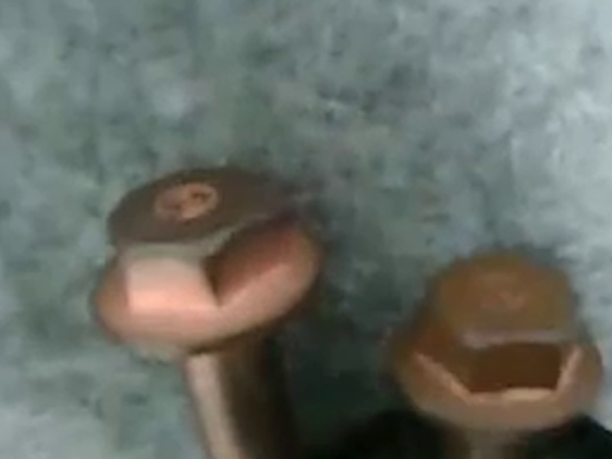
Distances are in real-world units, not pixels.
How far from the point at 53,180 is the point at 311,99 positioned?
0.026 m

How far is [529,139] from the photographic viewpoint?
0.336 ft

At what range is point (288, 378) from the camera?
0.381 ft

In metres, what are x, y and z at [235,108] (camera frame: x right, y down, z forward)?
(-0.006, -0.011, 0.103)

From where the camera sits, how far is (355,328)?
11.3cm

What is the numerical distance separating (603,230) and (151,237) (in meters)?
0.046

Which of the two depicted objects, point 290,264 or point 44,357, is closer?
point 290,264

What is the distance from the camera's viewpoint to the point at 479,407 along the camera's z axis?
3.66 inches

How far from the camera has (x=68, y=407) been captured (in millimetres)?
120

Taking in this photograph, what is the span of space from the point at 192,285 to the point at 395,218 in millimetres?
27

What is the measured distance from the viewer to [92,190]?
0.108m

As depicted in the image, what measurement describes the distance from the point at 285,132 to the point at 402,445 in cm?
3.4

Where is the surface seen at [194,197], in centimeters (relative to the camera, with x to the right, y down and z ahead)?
(-0.9, -0.3, 9.2)

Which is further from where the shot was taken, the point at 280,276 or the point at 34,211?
the point at 34,211

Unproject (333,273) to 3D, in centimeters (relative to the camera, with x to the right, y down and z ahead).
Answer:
(0.3, 0.4, 11.0)

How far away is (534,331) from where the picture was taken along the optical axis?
0.302ft

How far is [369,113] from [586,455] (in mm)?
41

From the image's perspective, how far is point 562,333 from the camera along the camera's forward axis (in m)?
0.093

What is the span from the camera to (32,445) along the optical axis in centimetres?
12.2

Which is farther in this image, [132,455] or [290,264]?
[132,455]
